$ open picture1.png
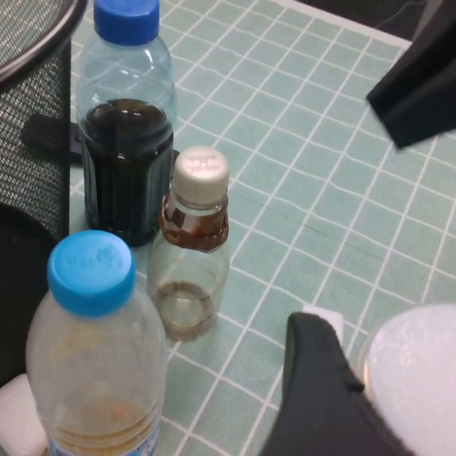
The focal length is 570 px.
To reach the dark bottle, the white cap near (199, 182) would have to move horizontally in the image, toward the left.
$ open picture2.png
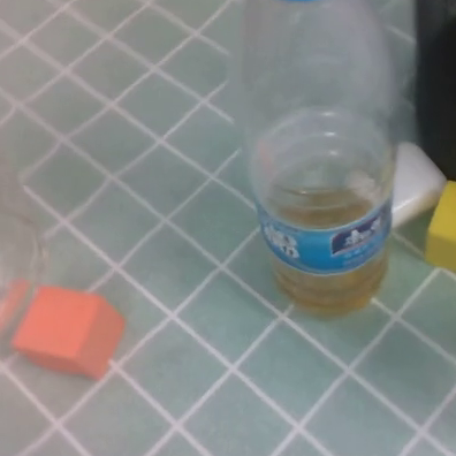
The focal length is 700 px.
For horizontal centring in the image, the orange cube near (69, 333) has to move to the right.
